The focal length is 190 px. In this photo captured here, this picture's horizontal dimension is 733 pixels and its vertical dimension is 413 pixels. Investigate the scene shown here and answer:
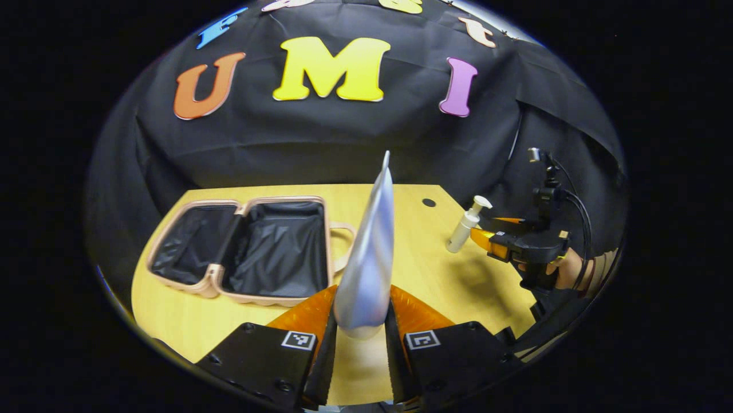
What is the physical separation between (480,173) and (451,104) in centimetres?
38.4

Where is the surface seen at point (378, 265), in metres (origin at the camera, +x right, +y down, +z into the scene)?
(0.008, 0.038, 0.102)

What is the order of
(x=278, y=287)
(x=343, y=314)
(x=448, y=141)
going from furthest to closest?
(x=448, y=141)
(x=278, y=287)
(x=343, y=314)

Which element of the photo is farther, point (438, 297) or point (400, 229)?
point (400, 229)

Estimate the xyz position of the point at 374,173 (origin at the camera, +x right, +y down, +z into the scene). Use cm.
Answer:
(3.2, -14.4, 64.0)

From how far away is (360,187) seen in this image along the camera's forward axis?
649mm

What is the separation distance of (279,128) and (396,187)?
1.585 feet

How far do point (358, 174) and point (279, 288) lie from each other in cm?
48.2

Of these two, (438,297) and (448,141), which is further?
(448,141)

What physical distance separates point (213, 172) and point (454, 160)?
937mm

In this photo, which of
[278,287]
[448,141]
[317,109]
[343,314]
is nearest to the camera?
[343,314]

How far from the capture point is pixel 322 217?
0.43 metres

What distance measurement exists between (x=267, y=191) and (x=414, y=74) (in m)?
0.67

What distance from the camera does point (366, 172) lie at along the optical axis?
630mm

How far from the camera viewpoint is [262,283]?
0.929 ft

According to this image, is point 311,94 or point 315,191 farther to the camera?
point 315,191

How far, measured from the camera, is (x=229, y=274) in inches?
9.93

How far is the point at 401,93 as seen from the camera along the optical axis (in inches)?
18.03

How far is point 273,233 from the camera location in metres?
0.40

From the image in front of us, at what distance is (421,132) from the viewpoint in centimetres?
55.8

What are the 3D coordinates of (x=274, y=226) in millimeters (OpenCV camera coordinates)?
(-234, 52, 421)

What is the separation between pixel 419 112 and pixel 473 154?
320 mm

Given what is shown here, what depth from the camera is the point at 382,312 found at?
95 mm
